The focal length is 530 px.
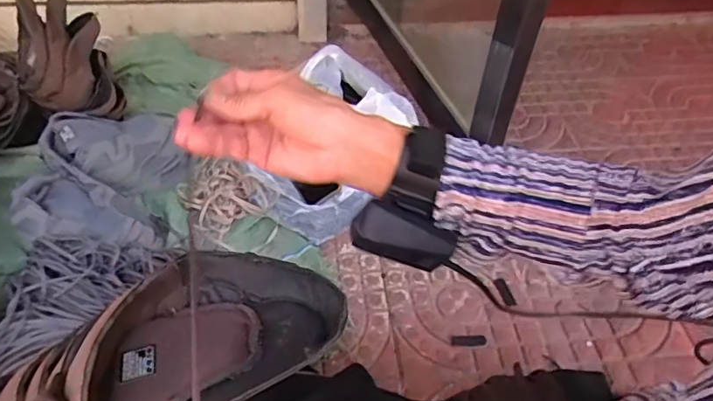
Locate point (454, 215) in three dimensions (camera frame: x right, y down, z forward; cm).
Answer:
(6.8, 1.0, 37.4)

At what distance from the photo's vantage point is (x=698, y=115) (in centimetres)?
142.1

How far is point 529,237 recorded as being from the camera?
1.217 feet

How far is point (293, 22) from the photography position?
1501 millimetres

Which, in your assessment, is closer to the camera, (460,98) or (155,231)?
(155,231)

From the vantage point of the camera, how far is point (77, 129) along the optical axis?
1.012m

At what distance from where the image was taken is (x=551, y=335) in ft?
3.058

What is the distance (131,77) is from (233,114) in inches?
41.82

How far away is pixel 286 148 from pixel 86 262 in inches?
26.22

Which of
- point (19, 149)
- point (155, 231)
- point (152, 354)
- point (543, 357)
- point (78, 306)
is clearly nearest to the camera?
point (152, 354)

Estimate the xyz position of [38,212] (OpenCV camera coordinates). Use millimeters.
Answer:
(-540, 21, 893)

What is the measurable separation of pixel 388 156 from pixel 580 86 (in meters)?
1.345

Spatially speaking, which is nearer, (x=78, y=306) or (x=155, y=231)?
(x=78, y=306)

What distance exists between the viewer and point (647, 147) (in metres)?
1.327

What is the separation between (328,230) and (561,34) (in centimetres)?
110.8

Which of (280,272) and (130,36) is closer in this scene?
(280,272)

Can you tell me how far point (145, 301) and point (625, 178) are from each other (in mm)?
378

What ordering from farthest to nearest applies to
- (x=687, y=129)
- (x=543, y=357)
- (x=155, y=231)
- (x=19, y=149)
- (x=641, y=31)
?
(x=641, y=31) > (x=687, y=129) > (x=19, y=149) > (x=155, y=231) > (x=543, y=357)

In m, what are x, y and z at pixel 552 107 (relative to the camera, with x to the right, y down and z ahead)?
(0.513, -0.245, 1.411)

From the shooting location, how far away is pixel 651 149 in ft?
4.339

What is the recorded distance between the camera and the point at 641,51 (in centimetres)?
170.5

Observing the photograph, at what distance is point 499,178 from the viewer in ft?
1.199

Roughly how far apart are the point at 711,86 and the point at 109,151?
1581 millimetres
